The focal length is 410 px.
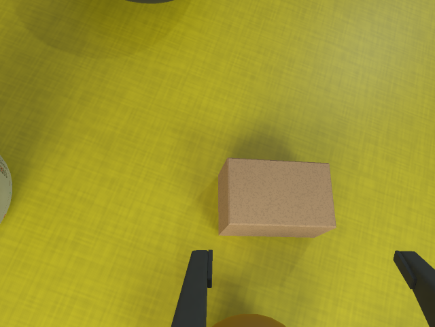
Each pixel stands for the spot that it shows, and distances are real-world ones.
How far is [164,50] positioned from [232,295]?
178 millimetres

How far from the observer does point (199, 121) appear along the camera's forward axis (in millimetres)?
283

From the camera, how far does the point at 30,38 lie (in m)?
0.284

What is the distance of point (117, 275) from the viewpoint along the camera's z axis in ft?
0.786

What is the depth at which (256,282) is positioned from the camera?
0.252 meters

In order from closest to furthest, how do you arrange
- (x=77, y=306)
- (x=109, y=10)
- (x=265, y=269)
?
(x=77, y=306), (x=265, y=269), (x=109, y=10)

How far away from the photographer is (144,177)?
263mm

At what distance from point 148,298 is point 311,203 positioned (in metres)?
0.111

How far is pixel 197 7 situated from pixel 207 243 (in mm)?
182

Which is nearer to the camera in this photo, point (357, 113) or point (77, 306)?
point (77, 306)

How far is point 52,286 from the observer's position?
232 mm

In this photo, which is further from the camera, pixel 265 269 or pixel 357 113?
pixel 357 113

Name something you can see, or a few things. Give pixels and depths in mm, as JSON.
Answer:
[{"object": "box", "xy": [274, 198], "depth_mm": 236}]

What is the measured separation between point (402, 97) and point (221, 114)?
0.482 feet

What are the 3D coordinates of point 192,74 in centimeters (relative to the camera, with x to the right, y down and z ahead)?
(-1.8, -6.4, 29.5)

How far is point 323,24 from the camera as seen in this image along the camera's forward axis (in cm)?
33.3

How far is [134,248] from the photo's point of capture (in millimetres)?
246

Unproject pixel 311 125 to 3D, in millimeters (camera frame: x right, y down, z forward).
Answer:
(69, -28, 297)
